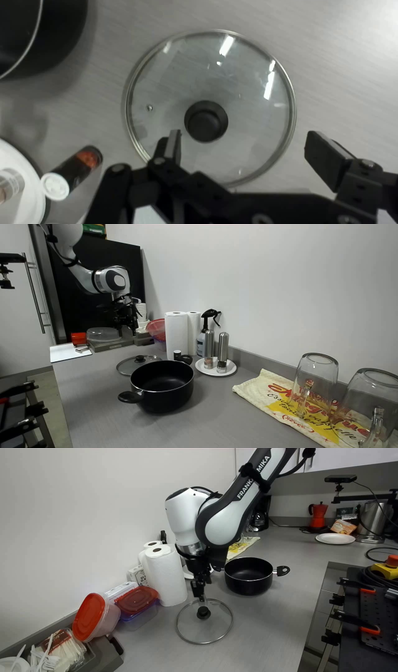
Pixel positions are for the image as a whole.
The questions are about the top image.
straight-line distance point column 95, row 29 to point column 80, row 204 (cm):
31
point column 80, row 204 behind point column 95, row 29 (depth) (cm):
9
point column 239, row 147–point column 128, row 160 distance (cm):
18
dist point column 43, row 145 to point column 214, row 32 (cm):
34
